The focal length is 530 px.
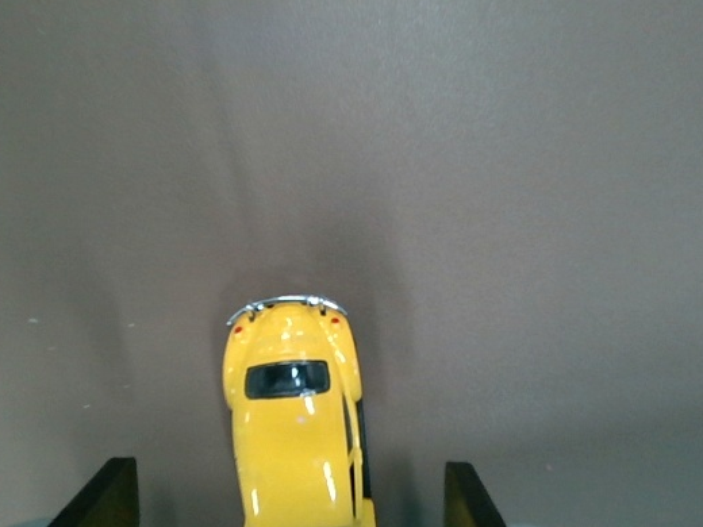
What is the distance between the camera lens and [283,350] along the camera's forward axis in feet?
0.513

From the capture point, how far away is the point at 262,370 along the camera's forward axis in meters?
0.154

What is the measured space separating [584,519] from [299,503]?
112 millimetres

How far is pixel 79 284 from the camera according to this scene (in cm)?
18.0

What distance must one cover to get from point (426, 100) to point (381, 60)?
20mm

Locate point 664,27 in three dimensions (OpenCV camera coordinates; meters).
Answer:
(0.105, -0.079, 0.182)

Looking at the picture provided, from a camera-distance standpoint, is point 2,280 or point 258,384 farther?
point 2,280

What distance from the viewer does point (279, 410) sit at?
0.497 feet

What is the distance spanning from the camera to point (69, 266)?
0.180m

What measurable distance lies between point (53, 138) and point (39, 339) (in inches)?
2.80

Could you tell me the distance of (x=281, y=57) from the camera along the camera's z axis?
0.584 feet

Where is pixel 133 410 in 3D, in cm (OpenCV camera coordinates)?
(-7.9, 5.3, 18.4)

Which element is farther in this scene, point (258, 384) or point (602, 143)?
point (602, 143)

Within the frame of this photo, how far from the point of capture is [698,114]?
0.185m

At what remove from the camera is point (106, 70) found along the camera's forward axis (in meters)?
0.176

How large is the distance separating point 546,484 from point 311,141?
150 mm

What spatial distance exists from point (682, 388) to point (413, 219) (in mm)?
116

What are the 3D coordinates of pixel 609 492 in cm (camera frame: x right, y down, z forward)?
(9.5, 8.5, 19.3)

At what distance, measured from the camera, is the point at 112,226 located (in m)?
0.179

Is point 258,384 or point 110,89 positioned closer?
point 258,384

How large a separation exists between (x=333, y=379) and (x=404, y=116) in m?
0.091
